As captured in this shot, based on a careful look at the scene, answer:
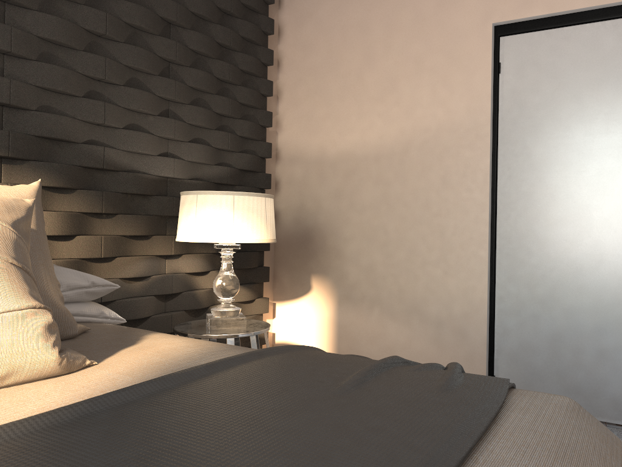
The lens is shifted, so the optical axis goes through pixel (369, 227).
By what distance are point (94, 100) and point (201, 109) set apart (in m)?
0.64

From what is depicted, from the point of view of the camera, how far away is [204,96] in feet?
9.73

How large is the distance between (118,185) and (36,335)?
5.09 feet

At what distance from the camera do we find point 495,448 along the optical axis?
886 millimetres

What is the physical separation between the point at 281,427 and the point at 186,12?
2.58 m

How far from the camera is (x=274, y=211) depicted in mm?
3632

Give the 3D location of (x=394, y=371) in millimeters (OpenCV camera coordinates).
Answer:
(57, 331, 1231)

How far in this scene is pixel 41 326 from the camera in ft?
3.55

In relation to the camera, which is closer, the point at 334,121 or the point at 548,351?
the point at 548,351

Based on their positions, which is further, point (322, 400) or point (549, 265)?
point (549, 265)

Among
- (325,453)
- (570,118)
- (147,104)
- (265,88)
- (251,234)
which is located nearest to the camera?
(325,453)

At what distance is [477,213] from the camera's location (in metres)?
2.96

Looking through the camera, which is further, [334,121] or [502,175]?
[334,121]

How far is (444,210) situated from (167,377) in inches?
87.0

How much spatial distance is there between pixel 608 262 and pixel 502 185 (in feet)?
2.22

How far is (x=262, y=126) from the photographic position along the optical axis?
135 inches

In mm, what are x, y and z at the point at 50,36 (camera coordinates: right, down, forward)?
(-1294, -776, 2168)

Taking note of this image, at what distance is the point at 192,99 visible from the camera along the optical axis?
113 inches

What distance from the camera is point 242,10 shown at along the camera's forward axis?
3.22 meters

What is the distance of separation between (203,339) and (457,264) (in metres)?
1.42

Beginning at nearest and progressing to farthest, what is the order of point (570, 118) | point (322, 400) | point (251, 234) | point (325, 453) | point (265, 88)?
point (325, 453) < point (322, 400) < point (251, 234) < point (570, 118) < point (265, 88)

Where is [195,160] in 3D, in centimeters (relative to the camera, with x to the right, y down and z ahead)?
(-94, -36, 287)

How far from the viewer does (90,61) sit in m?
2.33
